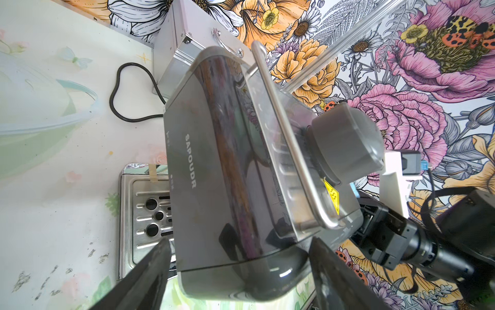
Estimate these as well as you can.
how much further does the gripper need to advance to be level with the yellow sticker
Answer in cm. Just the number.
7.6

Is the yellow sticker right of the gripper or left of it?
right

